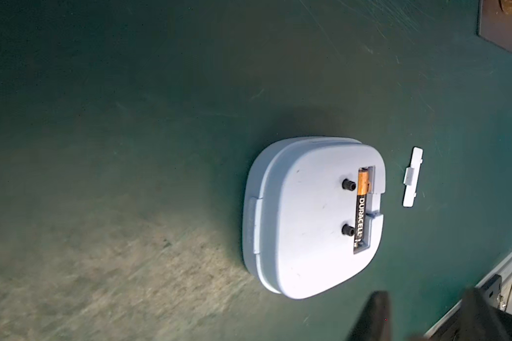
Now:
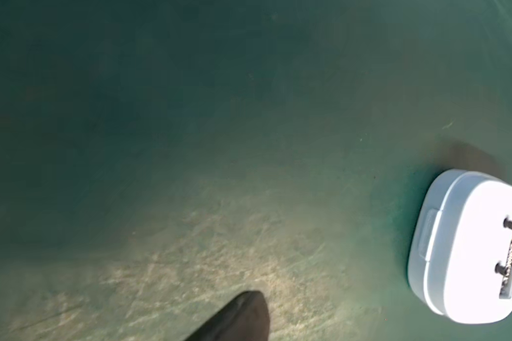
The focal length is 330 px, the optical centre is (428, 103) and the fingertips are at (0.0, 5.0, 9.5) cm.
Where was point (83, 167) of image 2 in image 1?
out of view
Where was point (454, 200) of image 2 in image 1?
[273, 184]
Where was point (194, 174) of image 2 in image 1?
out of view
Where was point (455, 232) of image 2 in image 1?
[279, 218]
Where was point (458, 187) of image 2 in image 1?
[276, 168]
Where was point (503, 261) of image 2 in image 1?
[352, 220]
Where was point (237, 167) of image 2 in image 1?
out of view
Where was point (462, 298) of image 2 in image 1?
[306, 274]
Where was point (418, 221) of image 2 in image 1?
[243, 211]
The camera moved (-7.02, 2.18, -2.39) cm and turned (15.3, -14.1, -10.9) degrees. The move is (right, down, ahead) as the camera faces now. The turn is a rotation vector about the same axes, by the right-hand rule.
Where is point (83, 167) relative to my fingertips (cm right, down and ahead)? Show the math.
In image 1: out of view, so can't triangulate
Estimated depth ≈ 12.4 cm
Right of the camera ≈ -13.0 cm
Down from the camera ≈ 2.2 cm
From the fingertips = (right, down, depth) − fingertips = (-13.0, 2.2, 12.4) − (0.0, 5.0, 9.5) = (-13.0, -2.8, 2.9) cm
Between the fingers? no
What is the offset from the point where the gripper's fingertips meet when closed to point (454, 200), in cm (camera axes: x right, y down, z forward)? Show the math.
In image 1: (273, 184)
Lens distortion: small
Corrected for the turn = (273, 184) rotated by (-15.3, 14.1, 10.9) degrees = (334, 249)
Parallax in x = 334 − 454 = -120 px
Pixels from centre = 334 − 428 = -94 px
Depth = (focal length × move right − pixels from centre × move ahead) ÷ parallax = (330 × (-7.02) − (-94) × (-2.39)) ÷ (-120) = (-2316.6 − 224.66) ÷ (-120) = -2541.26 ÷ (-120) = 21.2 cm
Right of the camera ≈ 1.7 cm
Down from the camera ≈ 5.8 cm
From the fingertips = (right, down, depth) − fingertips = (1.7, 5.8, 21.2) − (0.0, 5.0, 9.5) = (1.7, 0.8, 11.7) cm
Between the fingers? no
